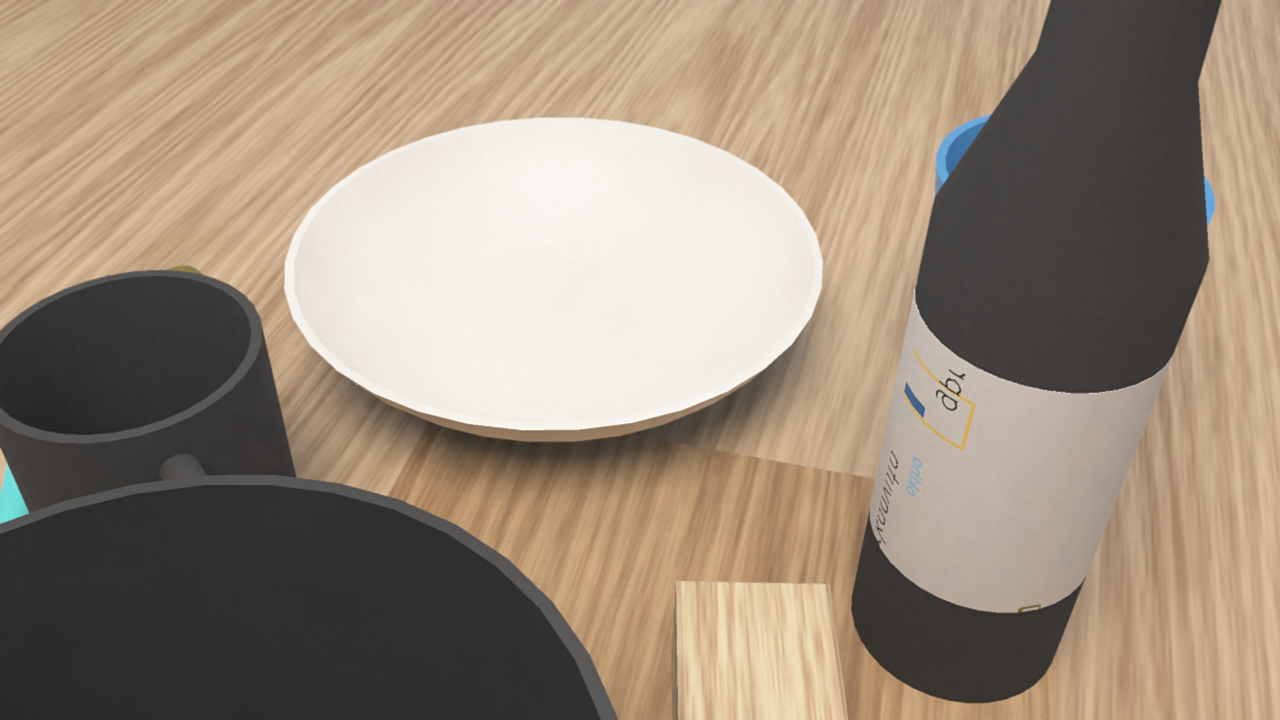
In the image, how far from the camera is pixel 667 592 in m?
0.366

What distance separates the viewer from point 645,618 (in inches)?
14.13

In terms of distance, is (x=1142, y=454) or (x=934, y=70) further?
(x=934, y=70)

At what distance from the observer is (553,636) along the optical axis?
240 mm

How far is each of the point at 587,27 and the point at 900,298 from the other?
274mm

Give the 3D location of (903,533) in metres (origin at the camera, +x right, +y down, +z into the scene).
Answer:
(0.068, 0.045, 0.315)

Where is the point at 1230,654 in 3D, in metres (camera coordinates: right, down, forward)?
(0.171, 0.085, 0.355)

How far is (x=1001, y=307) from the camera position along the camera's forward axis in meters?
0.258

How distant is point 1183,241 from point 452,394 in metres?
0.250

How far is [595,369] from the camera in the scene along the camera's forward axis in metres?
0.438

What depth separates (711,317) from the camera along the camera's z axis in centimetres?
45.8

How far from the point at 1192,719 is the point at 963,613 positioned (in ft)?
0.262

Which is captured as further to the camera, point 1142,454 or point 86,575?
point 1142,454

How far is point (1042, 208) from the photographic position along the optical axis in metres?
0.247

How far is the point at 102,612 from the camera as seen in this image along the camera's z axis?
279mm

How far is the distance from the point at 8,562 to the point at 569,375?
0.211 meters

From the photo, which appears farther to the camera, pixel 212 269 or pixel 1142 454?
pixel 212 269
